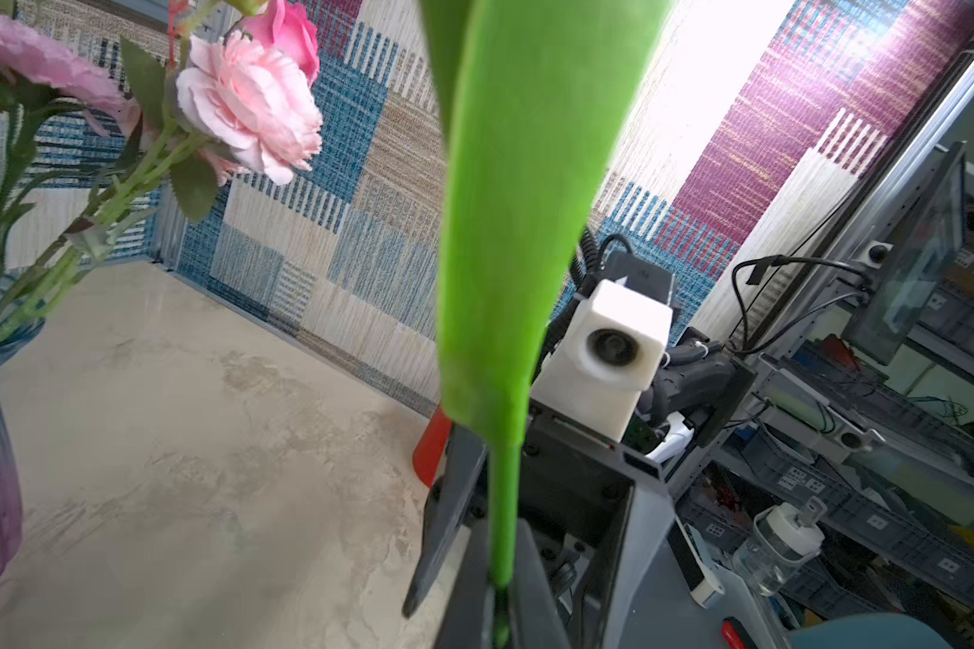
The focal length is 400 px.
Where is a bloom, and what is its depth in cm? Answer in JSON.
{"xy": [244, 97], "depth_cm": 21.2}
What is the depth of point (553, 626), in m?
0.068
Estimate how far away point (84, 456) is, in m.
0.410
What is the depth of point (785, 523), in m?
0.768
